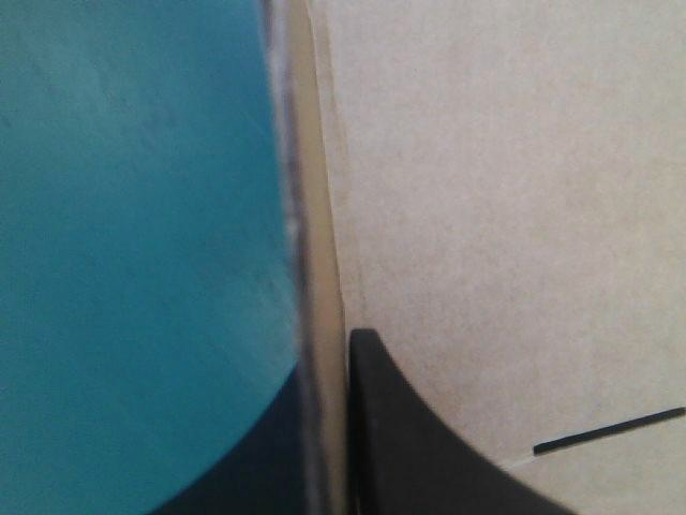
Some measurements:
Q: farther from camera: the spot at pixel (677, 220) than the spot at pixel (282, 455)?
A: Yep.
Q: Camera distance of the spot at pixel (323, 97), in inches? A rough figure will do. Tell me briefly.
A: Somewhere near 8 inches.
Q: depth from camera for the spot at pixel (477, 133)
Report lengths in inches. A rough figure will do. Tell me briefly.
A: It's 8 inches away.
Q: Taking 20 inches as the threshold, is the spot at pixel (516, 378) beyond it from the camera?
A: Nope.
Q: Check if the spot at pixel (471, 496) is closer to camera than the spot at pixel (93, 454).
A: Yep.
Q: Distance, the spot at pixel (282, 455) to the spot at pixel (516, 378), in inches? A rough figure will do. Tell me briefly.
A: Around 7 inches, point to point.
